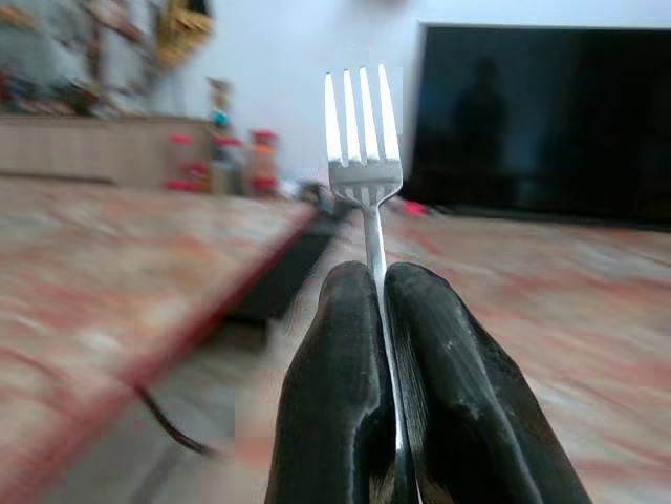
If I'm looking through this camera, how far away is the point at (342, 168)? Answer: 13.0 centimeters
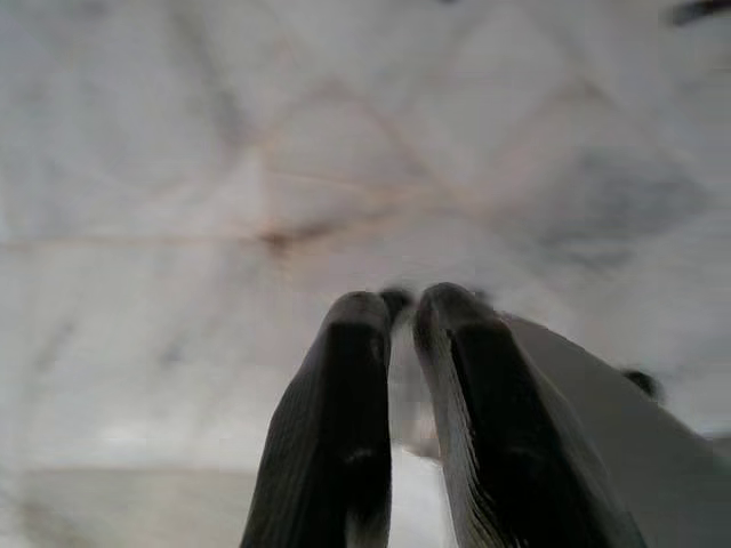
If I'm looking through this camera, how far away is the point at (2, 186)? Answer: 74.7 centimeters
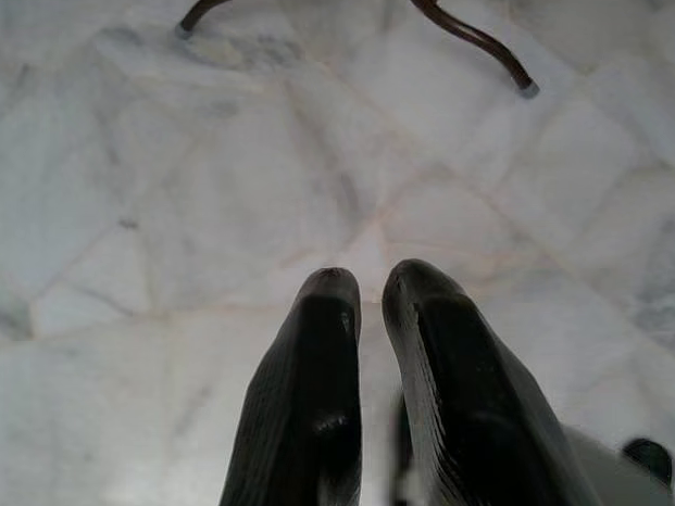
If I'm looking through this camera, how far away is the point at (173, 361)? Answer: 67.0 centimeters
